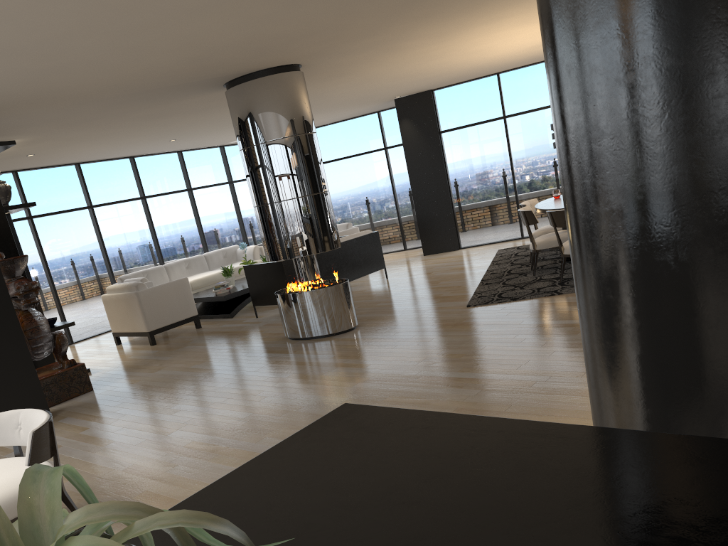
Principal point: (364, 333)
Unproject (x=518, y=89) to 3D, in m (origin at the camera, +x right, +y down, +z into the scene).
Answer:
(2.51, -3.95, 10.18)

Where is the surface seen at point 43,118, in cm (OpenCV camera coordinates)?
(-313, -209, 612)

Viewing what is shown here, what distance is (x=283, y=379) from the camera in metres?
5.51

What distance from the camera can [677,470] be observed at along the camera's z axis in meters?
0.80

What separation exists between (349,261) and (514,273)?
2.40m

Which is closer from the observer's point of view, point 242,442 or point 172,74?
point 242,442

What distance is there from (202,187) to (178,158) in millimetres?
659

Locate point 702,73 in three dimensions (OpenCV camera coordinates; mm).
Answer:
(857, -658, 1592)

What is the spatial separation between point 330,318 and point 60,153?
4.95 meters

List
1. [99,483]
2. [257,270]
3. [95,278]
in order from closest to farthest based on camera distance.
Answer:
[99,483] → [257,270] → [95,278]

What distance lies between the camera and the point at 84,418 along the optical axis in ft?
18.5

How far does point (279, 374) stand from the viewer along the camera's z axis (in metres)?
5.69

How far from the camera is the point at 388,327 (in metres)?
6.56

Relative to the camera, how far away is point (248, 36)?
4783 mm

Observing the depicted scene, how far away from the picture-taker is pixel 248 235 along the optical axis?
12.7 metres

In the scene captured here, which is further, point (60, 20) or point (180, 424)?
point (180, 424)

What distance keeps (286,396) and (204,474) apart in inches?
50.3

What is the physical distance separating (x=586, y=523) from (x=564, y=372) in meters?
3.67

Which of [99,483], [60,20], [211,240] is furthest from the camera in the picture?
[211,240]

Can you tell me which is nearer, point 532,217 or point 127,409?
point 127,409

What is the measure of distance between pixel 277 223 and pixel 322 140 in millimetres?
6722

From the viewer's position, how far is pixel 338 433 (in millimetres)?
1167

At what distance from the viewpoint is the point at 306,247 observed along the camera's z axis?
6464mm
